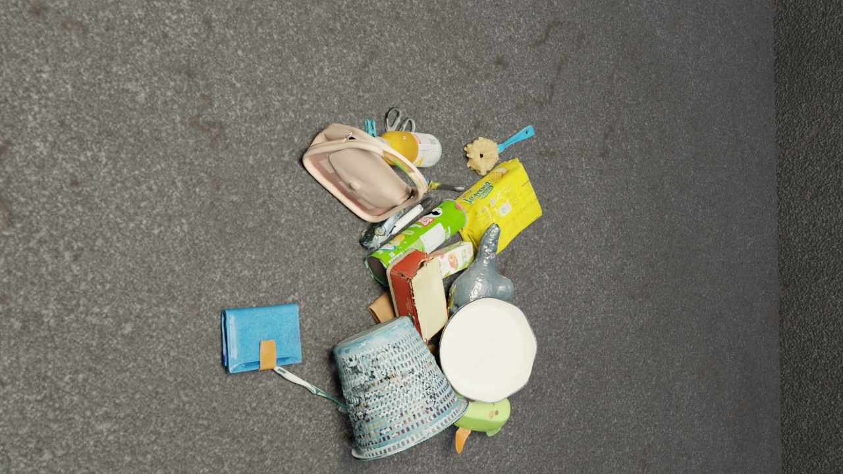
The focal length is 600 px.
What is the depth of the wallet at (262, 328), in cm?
101.1
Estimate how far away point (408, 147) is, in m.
1.135
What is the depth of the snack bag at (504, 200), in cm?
136.8
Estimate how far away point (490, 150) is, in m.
1.385
